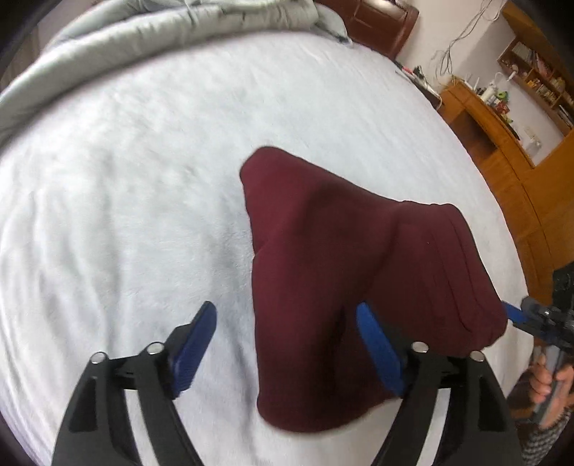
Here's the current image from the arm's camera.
Operator: Depth reading at point (239, 147)?
A) 0.273 m B) 0.398 m
Robot: A
Operator: From the viewpoint of this shot, is point (381, 130) under 0.69 m away?
A) No B) Yes
Robot: B
Operator: With point (122, 345) as zero, what's the depth of point (168, 237)?
A) 0.061 m B) 0.009 m C) 0.033 m D) 0.017 m
Robot: A
Operator: Depth reading at point (231, 419)?
A) 0.118 m B) 0.082 m
Robot: A
Operator: Give me the range from the camera to point (237, 367).
A) 0.143 m B) 0.068 m
Robot: A
